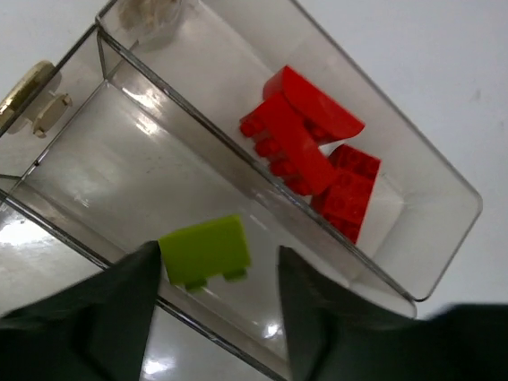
Relative to the red lego at pixel (331, 124), tell me if the green lego at pixel (209, 249) is right or left in the image.
=> Left
To get to the green lego at pixel (209, 249), does the red lego at pixel (331, 124) need to travel up or down in the frame?
=> Down
For the red lego at pixel (331, 124) to reach the green lego at pixel (209, 249), which depth direction relative to the camera is needed: farther or closer?
=> Closer
